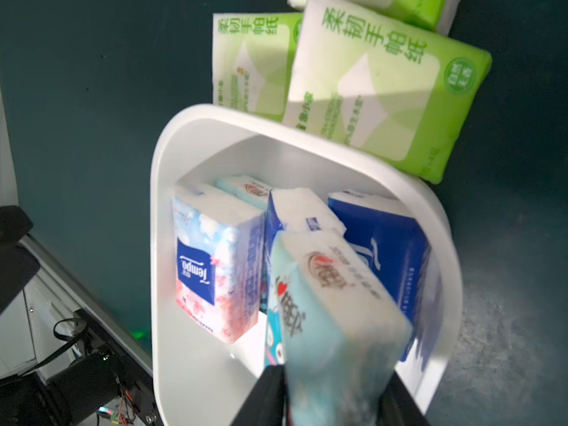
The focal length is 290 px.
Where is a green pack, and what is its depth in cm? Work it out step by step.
Pixel: (383, 86)
Endpoints: (296, 52), (464, 119)
Apparent size = √((464 − 296)² + (119 − 52)²) = 181 px
Physical size ≈ 7.2 cm
Depth = focal length × physical size / apparent size = 290 × 7.2 / 181 = 11.5 cm
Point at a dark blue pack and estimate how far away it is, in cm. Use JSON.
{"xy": [383, 243], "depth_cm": 13.7}
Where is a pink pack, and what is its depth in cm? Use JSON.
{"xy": [215, 263], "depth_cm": 15.6}
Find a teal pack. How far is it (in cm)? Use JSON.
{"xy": [328, 309], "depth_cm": 7.5}
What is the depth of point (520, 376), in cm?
15.3
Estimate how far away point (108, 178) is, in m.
0.315
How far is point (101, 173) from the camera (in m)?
0.321
